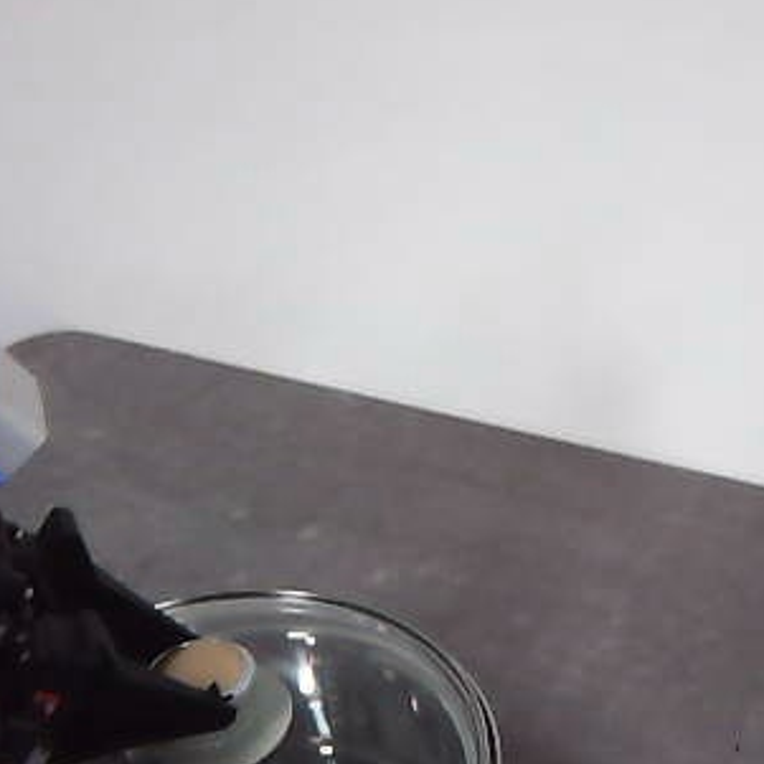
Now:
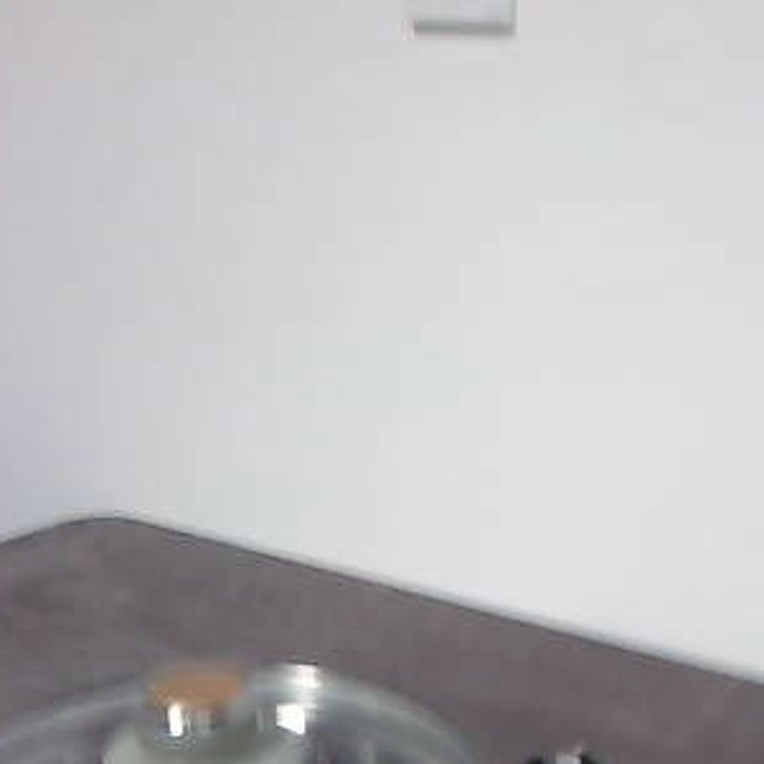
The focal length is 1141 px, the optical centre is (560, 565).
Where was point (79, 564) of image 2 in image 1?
[44, 398]
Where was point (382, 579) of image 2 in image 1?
[347, 390]
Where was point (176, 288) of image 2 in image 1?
[85, 92]
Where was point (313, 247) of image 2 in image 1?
[227, 47]
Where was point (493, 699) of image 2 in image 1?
[472, 527]
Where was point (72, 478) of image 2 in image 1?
[13, 292]
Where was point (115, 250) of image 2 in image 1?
[11, 51]
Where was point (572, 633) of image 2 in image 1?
[540, 440]
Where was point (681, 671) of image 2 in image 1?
[647, 476]
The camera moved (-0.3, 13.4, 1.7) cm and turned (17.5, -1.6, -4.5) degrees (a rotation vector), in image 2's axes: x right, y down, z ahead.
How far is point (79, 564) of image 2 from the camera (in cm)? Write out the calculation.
Same point in image 1: (44, 398)
Lens distortion: small
Corrected for the turn = (44, 398) rotated by (-17.5, 1.6, 4.5) degrees = (84, 710)
Shift in y = 710 - 564 = 146 px
Pixels from centre = 710 - 565 = 145 px
Depth = (focal length * move down - pixels from centre * move ahead) / shift = (1141 * 13.4 - 145 * 1.7) / 146 = (15289.4 - 246.5) / 146 = 15042.9 / 146 = 103.0 cm
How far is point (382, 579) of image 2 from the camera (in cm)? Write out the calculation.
Same point in image 1: (347, 390)
Lens distortion: small
Corrected for the turn = (347, 390) rotated by (-17.5, 1.6, 4.5) degrees = (381, 726)
Shift in y = 726 - 579 = 147 px
Pixels from centre = 726 - 565 = 161 px
Depth = (focal length * move down - pixels from centre * move ahead) / shift = (1141 * 13.4 - 161 * 1.7) / 147 = (15289.4 - 273.7) / 147 = 15015.7 / 147 = 102.1 cm
